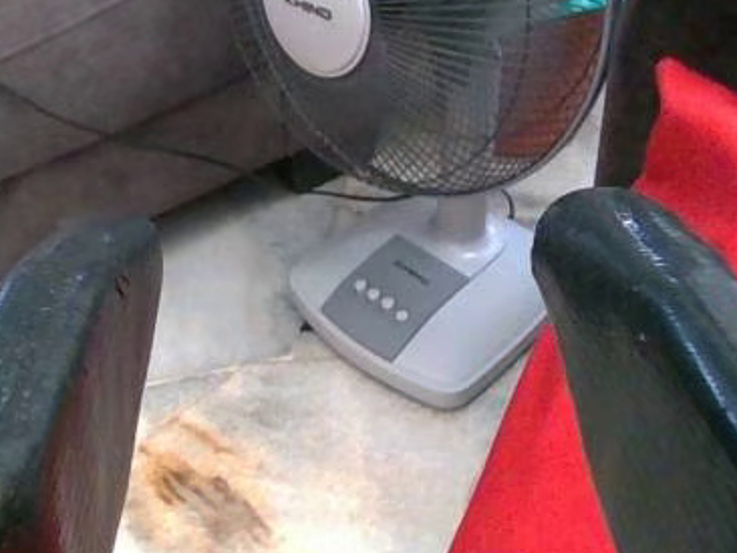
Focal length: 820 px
Query: Depth check: which is nearer the camera, the point at (3, 131) or the point at (35, 260)?
Result: The point at (35, 260)
Query: Depth check: which is nearer the camera, the point at (605, 55) or the point at (595, 324)?
Result: The point at (595, 324)
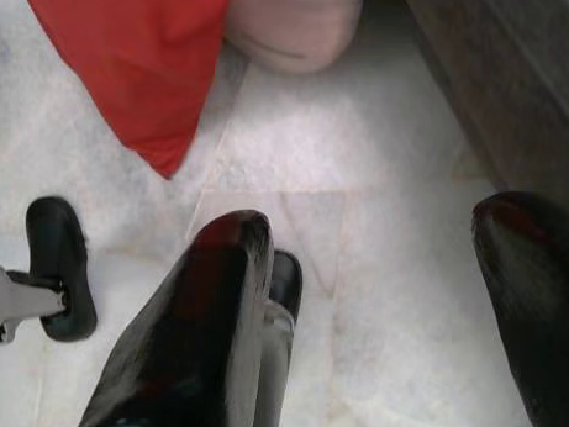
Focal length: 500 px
Query: Depth check: which is nearer the camera, the pillow near (132, 16) or the point at (252, 110)?
Result: The pillow near (132, 16)
